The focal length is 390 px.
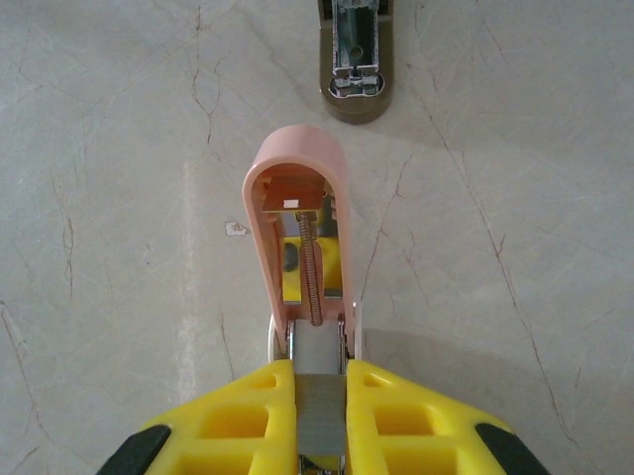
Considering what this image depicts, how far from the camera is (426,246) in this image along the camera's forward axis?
134mm

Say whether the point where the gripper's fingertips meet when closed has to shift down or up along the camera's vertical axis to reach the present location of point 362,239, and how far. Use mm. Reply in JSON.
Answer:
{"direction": "up", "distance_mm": 35}

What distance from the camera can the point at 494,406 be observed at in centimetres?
12.3

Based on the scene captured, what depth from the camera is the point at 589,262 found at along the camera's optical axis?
4.93 inches

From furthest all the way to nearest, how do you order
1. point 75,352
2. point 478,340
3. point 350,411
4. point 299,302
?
point 75,352 → point 478,340 → point 299,302 → point 350,411

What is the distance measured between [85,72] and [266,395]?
166mm

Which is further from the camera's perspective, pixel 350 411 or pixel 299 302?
pixel 299 302

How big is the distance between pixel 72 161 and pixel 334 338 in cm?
13.5

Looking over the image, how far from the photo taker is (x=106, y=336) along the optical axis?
148mm

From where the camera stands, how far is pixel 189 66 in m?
0.160

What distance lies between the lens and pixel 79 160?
162 mm

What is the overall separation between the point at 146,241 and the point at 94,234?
0.023 meters

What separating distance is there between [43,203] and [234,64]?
9.8 centimetres

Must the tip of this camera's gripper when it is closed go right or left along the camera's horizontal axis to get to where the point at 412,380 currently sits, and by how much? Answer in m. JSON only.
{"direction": "right", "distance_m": 0.032}

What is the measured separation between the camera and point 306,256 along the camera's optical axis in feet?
0.311

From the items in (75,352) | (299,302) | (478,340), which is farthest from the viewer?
(75,352)

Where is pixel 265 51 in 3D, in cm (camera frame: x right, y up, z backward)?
(-1.9, 7.5, -15.6)

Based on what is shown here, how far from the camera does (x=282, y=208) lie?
8.2 cm

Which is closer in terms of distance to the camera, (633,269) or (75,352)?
(633,269)

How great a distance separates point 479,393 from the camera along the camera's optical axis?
0.124m

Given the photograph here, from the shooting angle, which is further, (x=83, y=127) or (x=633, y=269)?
(x=83, y=127)

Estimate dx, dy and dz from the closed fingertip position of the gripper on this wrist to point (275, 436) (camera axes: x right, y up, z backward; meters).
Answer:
(-0.007, 0.004, 0.032)

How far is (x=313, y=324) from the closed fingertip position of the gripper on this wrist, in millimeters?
17

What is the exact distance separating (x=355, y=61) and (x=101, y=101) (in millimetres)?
109

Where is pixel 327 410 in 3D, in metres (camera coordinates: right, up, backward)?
(0.003, -0.037, -0.083)

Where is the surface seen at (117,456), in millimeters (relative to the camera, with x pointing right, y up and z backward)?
(-28, -32, -56)

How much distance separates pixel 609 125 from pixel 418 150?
0.064 meters
